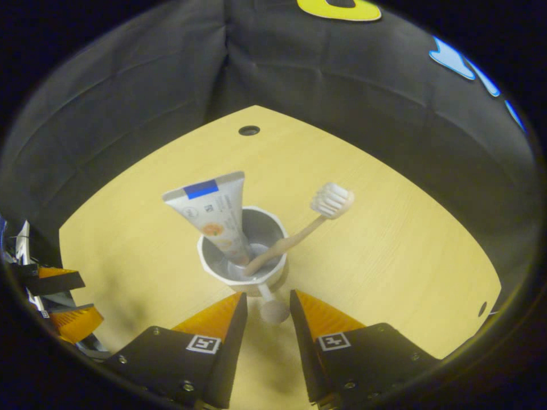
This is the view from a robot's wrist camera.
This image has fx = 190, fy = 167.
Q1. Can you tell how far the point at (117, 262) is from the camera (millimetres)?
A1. Close to 207 millimetres.

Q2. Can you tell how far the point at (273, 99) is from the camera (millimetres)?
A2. Close to 658 millimetres.

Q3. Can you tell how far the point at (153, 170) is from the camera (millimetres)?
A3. Close to 319 millimetres.

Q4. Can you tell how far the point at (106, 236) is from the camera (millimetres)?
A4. Close to 232 millimetres.

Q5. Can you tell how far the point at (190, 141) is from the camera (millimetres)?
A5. Close to 365 millimetres.

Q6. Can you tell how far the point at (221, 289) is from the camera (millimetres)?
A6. Close to 201 millimetres.

